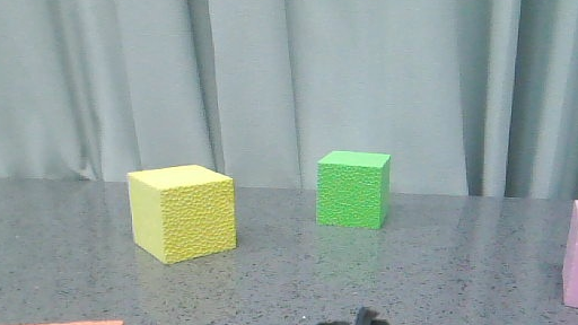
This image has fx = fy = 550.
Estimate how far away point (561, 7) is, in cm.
59.5
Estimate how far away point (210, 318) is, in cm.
34.4
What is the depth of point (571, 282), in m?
0.371
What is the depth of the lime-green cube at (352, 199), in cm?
54.2
